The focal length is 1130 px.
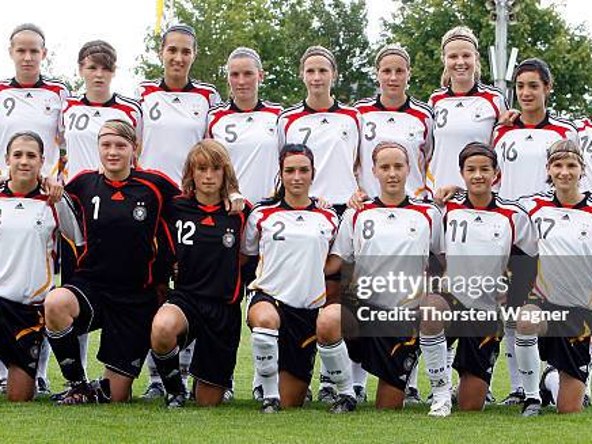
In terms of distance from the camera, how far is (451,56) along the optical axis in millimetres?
7016

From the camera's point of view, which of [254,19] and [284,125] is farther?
[254,19]

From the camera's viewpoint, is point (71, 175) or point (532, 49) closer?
point (71, 175)

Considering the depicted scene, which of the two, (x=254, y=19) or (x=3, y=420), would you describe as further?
(x=254, y=19)

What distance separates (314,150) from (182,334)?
1450 millimetres

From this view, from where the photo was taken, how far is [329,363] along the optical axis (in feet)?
20.1

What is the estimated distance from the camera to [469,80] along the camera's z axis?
7078 millimetres

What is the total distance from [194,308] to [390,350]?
1.12 m

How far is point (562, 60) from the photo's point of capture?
101 ft

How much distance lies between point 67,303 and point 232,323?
0.93 metres

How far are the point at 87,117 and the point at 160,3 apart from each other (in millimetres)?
18461

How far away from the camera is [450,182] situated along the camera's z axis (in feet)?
23.0

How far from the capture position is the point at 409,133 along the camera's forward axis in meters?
6.95

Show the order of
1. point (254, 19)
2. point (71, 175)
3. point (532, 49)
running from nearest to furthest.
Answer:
point (71, 175) → point (532, 49) → point (254, 19)

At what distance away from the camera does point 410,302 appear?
20.9ft

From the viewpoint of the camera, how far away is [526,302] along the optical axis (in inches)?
255

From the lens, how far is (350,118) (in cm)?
694

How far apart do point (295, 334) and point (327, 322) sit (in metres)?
0.30

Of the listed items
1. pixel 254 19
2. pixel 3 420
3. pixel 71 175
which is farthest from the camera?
pixel 254 19

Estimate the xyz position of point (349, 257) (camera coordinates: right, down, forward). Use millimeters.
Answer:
(304, 200, 6393)

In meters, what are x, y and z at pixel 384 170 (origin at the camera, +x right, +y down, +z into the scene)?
(0.49, -0.29, 6.27)

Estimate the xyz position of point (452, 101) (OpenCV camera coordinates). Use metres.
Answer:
(0.99, -0.76, 7.10)

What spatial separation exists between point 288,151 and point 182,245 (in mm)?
794
